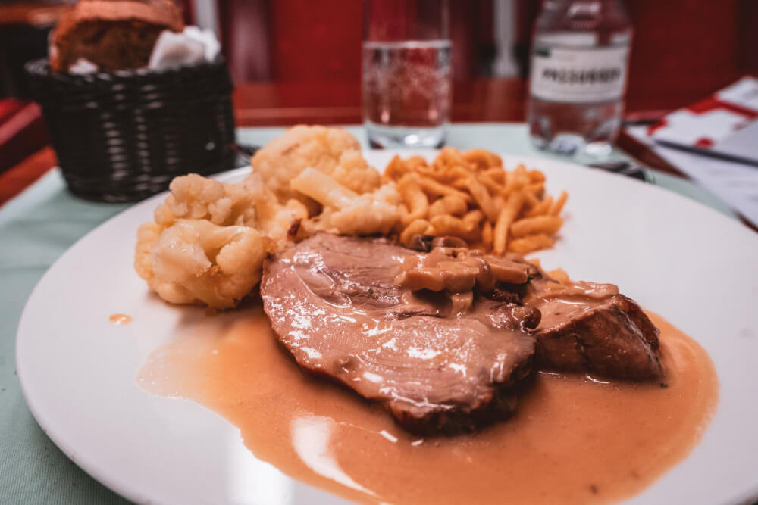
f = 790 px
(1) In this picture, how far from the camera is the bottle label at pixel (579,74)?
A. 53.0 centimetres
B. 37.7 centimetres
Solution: A. 53.0 centimetres
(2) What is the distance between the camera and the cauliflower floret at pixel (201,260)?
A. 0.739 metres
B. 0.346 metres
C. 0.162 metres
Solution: B. 0.346 metres
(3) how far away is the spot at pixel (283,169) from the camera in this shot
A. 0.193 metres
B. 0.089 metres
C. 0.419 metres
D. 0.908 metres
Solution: C. 0.419 metres
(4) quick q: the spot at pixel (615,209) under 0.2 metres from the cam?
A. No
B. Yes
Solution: A. No
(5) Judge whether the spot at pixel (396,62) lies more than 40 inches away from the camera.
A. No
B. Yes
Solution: A. No
